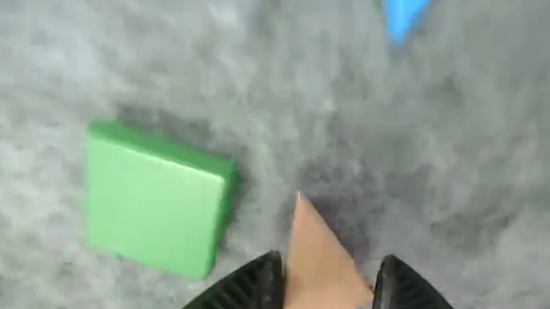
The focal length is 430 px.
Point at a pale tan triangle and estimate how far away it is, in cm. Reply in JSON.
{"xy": [325, 287], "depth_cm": 11.8}
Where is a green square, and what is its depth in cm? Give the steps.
Position in the image: (159, 193)
Endpoints: (86, 178), (224, 223)
Span in pixels = √((224 - 86)² + (223 - 178)²) = 145 px
True span ≈ 3.6 cm
Distance = focal length · true span / span in pixels = 430 · 3.6 / 145 = 10.7 cm
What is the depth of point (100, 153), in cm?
10.4
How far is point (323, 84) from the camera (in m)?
0.10
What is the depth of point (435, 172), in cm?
11.5
